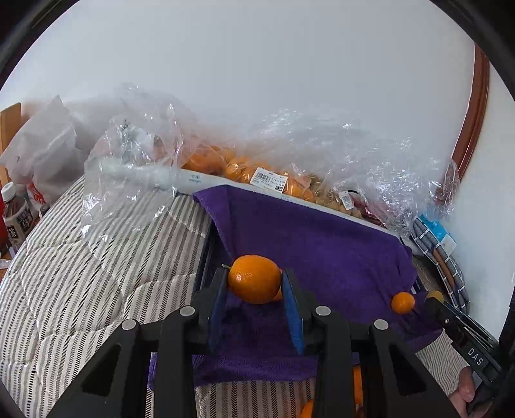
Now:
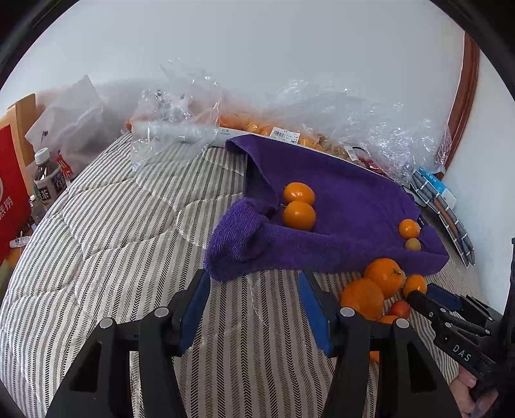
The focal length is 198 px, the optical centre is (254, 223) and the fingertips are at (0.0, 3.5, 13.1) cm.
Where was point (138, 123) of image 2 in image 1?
[91, 171]
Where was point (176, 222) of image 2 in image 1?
[123, 313]
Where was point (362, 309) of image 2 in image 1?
out of view
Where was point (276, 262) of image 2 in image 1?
[229, 378]
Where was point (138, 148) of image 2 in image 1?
[89, 206]
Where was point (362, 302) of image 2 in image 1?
out of view
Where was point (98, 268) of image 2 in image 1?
[52, 354]
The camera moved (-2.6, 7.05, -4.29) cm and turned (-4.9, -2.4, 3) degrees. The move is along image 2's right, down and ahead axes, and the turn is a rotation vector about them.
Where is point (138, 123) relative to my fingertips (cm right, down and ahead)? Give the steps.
Same point in image 1: (91, 171)
Lens distortion: too large to triangulate
Estimated depth ≈ 20.5 cm
Right of the camera ≈ -15.3 cm
Down from the camera ≈ -13.1 cm
From the fingertips = (right, down, depth) - fingertips = (-15.3, -13.1, 20.5) - (0.0, 3.5, 13.1) = (-15.3, -16.6, 7.4) cm
Is that point where the fingertips would close? no
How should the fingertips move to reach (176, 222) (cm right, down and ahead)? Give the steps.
Same point in image 1: (123, 313)
Lens distortion: too large to triangulate
Estimated depth ≈ 18.3 cm
Right of the camera ≈ -7.6 cm
Down from the camera ≈ 0.0 cm
From the fingertips = (right, down, depth) - fingertips = (-7.6, 0.0, 18.3) - (0.0, 3.5, 13.1) = (-7.6, -3.5, 5.2) cm
Is that point where the fingertips would close? no
